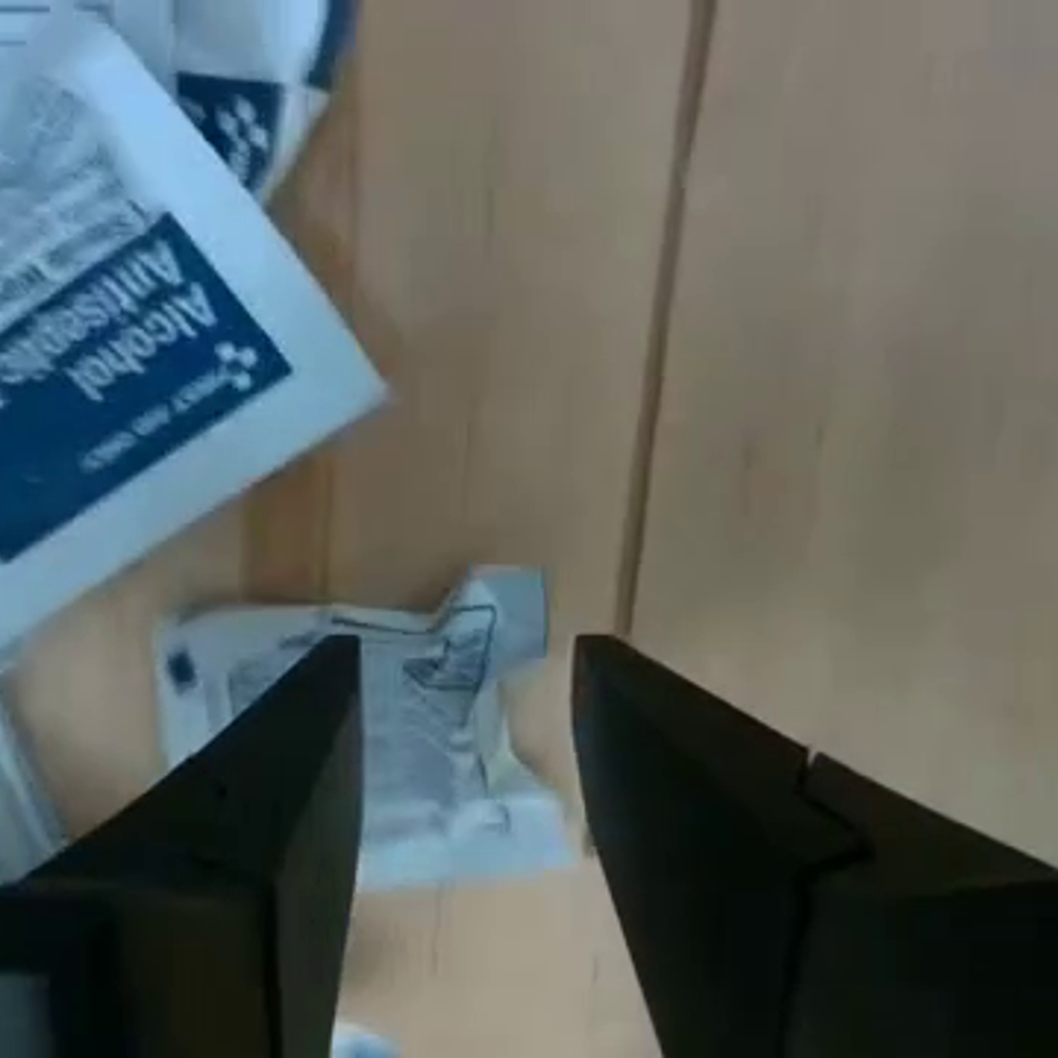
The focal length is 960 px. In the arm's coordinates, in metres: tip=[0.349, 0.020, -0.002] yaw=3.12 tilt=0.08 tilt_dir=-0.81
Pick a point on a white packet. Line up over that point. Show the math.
White packet: pixel (465, 821)
Where the gripper would land: (488, 664)
Error right in the image ≈ -0.003 m
Error up in the image ≈ -0.023 m
Image right, in the arm's axes = (cos(yaw), sin(yaw)) = (cos(3.12), sin(3.12)) = (-1.000, 0.022)
Image up, in the arm's axes = (-sin(yaw), cos(yaw)) = (-0.022, -1.000)
Move = error right × image right + error up × image up = -0.003 × (-1.000, 0.022) + (-0.023) × (-0.022, -1.000) = (0.004, 0.023) m
Goal = tip + move = (0.349, 0.020) + (0.004, 0.023) = (0.353, 0.043) m
Length of the move = √(0.004² + 0.023²) = 0.023 m
Lined up before the move (within 0.02 m)? 0.023 ≥ 0.02, so no
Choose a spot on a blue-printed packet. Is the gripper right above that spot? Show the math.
Blue-printed packet: pixel (54, 351)
Where the gripper would land: (488, 664)
Error right in the image ≈ -0.042 m
Error up in the image ≈ 0.039 m
Image right, in the arm's axes = (cos(yaw), sin(yaw)) = (cos(3.12), sin(3.12)) = (-1.000, 0.022)
Image up, in the arm's axes = (-sin(yaw), cos(yaw)) = (-0.022, -1.000)
Move = error right × image right + error up × image up = -0.042 × (-1.000, 0.022) + 0.039 × (-0.022, -1.000) = (0.041, -0.040) m
Goal = tip + move = (0.349, 0.020) + (0.041, -0.040) = (0.390, -0.020) m
Length of the move = √(0.041² + (-0.040)²) = 0.057 m
Lined up (within 0.02 m)? 0.057 ≥ 0.02, so no
